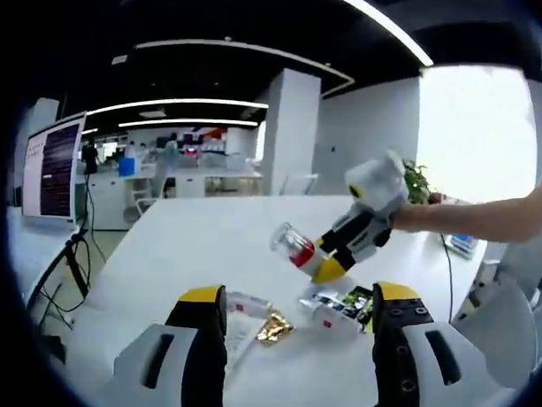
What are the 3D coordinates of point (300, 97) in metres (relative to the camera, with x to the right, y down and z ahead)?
(0.405, -1.623, 2.517)

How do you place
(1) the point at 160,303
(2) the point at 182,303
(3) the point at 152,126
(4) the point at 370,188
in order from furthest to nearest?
1. (3) the point at 152,126
2. (1) the point at 160,303
3. (4) the point at 370,188
4. (2) the point at 182,303

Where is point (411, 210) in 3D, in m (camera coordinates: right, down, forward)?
(0.195, 0.009, 0.208)

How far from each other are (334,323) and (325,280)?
9.7 centimetres

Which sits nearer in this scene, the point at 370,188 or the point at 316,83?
the point at 370,188

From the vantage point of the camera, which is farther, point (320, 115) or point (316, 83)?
point (320, 115)

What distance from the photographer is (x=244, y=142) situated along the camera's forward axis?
492.9cm

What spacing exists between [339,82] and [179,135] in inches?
165.89

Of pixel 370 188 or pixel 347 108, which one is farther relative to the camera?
pixel 347 108

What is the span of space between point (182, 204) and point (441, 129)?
2647 mm

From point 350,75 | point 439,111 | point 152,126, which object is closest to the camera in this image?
point 439,111

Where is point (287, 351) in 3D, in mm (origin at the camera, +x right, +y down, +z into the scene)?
(17, 218, 211)

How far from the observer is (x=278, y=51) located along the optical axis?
189.4cm

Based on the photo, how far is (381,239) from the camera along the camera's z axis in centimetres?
21.5

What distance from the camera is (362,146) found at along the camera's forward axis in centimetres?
249.7

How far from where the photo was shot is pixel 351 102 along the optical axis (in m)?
2.616

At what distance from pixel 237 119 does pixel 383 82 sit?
395.4cm

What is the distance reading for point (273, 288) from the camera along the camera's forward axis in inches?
14.31

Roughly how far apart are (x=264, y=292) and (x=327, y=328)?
147 mm

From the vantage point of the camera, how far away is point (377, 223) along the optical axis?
0.727ft

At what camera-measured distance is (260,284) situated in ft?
1.234

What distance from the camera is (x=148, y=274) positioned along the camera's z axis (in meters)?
0.349

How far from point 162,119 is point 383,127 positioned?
5.606m
